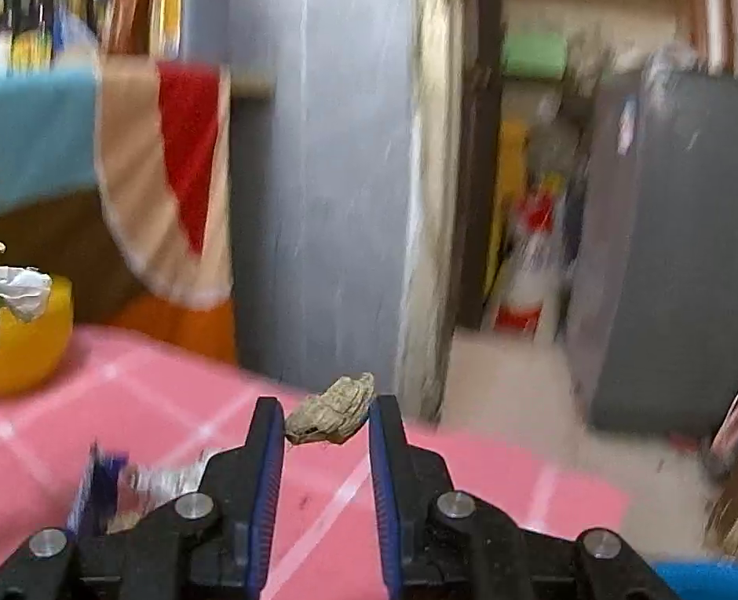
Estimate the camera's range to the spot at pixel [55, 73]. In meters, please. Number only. 0.307
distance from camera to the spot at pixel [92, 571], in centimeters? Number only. 5.8
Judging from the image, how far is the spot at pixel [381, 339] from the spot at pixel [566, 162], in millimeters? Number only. 1072
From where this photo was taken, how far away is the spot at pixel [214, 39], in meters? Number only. 0.506
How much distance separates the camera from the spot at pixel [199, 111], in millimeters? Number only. 488
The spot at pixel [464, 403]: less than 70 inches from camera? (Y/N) Y
